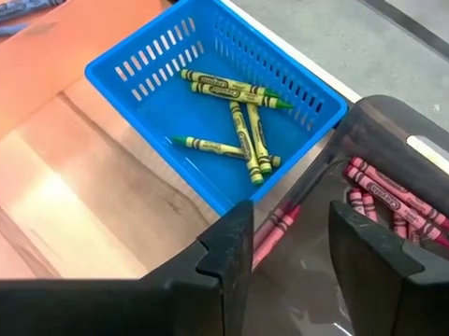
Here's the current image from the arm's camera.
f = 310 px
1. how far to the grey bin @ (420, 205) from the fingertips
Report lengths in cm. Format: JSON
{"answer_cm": 15.4}
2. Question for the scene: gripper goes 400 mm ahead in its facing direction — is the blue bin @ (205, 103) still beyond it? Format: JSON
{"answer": false}
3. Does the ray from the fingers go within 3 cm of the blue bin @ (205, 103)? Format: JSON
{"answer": false}
